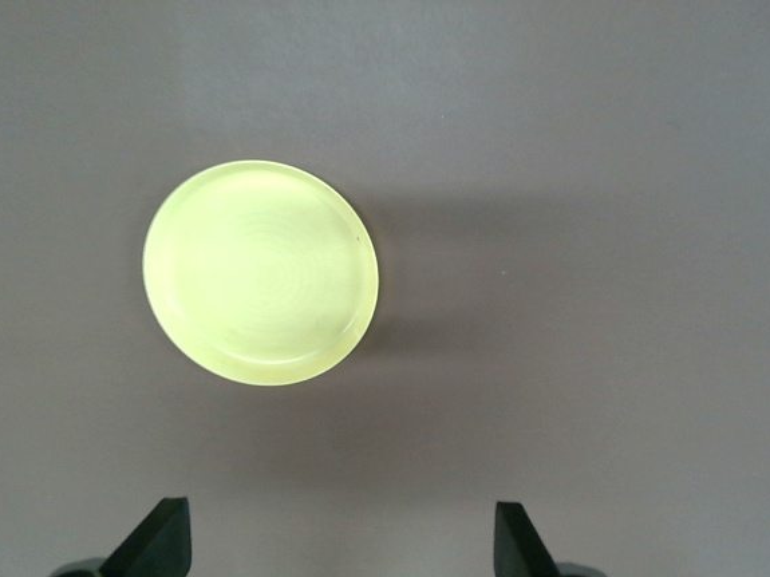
how far left right up down to get on the yellow plate @ x=261, y=273
Answer in centimeters. -> left 8.4 cm, up 7.0 cm
Forward distance along the gripper's pointing direction, fingertips to the yellow plate @ x=261, y=273, in centimeters? -> approximately 27.2 cm
